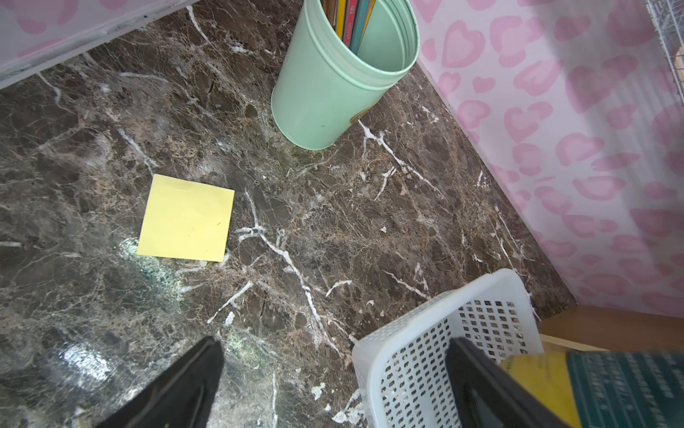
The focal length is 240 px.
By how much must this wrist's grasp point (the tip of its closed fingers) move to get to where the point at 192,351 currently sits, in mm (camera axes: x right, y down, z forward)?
(-47, -8, -16)

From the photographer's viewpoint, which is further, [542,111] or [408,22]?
[542,111]

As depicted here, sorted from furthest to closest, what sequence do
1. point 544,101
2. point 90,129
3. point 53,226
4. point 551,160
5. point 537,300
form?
point 537,300 → point 551,160 → point 544,101 → point 90,129 → point 53,226

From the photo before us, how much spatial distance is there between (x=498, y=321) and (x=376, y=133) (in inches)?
12.57

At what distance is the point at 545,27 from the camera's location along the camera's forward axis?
34.9 centimetres

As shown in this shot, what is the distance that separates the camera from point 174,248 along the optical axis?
0.243m

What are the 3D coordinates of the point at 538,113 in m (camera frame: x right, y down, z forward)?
(0.360, -0.165, 0.421)

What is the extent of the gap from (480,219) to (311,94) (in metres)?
0.414

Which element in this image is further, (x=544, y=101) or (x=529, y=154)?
(x=529, y=154)

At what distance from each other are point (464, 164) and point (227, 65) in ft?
1.454

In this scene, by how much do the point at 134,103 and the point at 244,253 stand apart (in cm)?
18.7

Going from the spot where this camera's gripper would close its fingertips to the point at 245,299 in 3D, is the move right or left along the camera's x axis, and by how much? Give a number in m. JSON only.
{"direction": "left", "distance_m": 0.100}

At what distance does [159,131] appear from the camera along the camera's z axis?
258mm

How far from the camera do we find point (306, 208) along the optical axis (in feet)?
1.042

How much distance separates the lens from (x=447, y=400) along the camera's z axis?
365 millimetres

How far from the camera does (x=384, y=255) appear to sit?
0.362 meters

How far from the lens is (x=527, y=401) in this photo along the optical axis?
64 millimetres

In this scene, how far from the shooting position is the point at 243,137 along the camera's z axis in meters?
0.296

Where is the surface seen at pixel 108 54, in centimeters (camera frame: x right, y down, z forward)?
(-23.4, -15.5, 24.8)

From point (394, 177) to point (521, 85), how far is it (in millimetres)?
268

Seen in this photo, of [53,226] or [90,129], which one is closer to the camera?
[53,226]

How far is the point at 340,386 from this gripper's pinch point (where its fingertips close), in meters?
0.258

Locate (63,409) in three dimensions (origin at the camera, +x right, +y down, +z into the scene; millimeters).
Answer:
(-225, 153, 198)

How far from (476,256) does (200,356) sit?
0.492 m

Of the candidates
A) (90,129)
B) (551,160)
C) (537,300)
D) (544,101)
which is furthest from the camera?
(537,300)

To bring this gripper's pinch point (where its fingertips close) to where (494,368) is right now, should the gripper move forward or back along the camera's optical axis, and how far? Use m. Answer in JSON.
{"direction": "back", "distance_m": 0.019}

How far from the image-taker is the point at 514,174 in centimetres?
51.4
